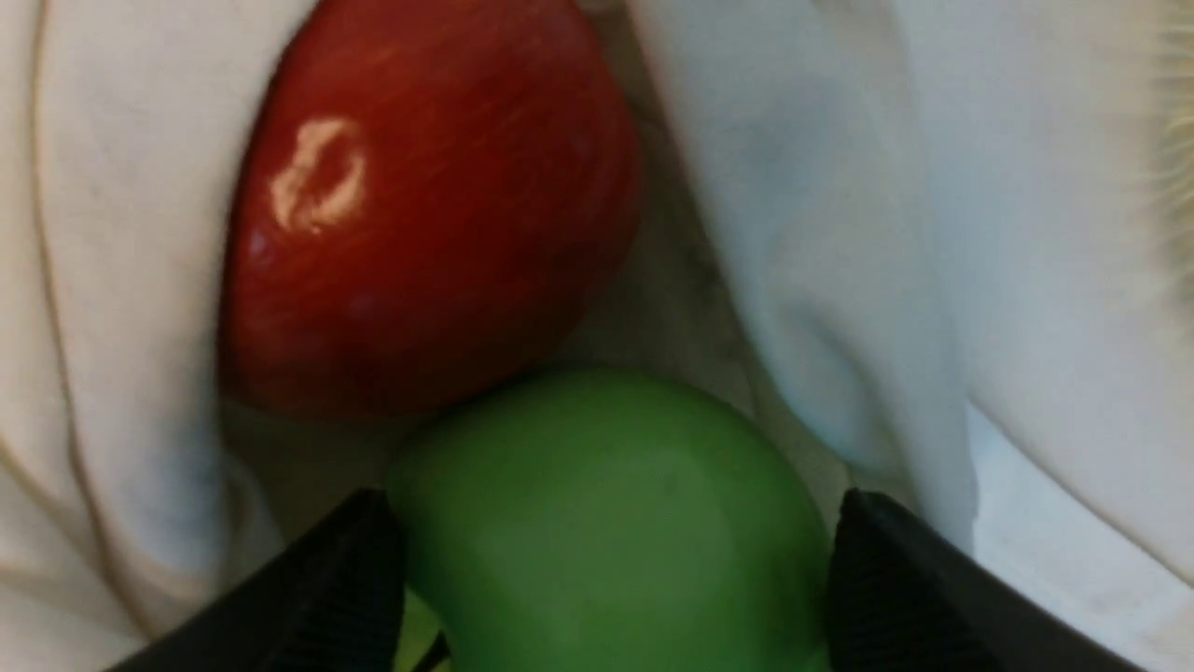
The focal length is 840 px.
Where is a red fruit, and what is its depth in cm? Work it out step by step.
Location: (437, 211)
Endpoints: (234, 209), (637, 209)
Span in pixels = 637 − 234 = 403 px
Physical span ≈ 5.1 cm
Depth = focal length × physical span / span in pixels = 840 × 5.1 / 403 = 10.6 cm
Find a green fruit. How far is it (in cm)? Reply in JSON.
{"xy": [619, 539], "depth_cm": 10.8}
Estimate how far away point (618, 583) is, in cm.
10.6
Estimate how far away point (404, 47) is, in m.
0.097
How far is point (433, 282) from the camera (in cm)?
10.3
